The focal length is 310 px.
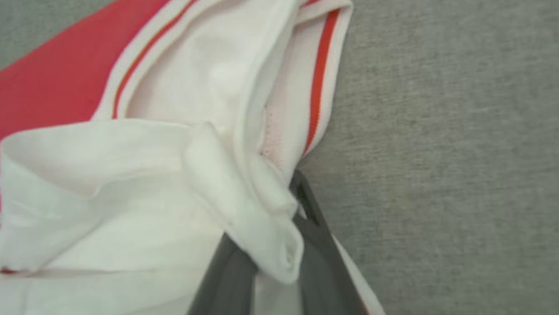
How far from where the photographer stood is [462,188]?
94 millimetres

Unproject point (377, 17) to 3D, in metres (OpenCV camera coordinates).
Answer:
(0.033, -0.047, 0.103)

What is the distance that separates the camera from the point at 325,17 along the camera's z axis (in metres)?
0.102

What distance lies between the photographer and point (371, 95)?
0.101 metres

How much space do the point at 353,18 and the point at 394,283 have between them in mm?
86

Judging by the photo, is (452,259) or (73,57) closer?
(452,259)

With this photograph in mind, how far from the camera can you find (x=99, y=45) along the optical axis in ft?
0.382

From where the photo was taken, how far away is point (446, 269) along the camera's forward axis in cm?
9.2

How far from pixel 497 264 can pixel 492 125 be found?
4.1 cm

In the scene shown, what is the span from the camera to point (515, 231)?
9.0 centimetres

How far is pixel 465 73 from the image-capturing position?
0.097 m

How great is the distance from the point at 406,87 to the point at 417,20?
23 millimetres

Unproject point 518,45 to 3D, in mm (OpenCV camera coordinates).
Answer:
(73, -34, 95)

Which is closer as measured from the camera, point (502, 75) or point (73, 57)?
point (502, 75)

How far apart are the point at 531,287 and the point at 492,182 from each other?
0.031 metres

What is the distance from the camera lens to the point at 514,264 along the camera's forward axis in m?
0.089

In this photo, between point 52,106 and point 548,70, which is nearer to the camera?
point 548,70
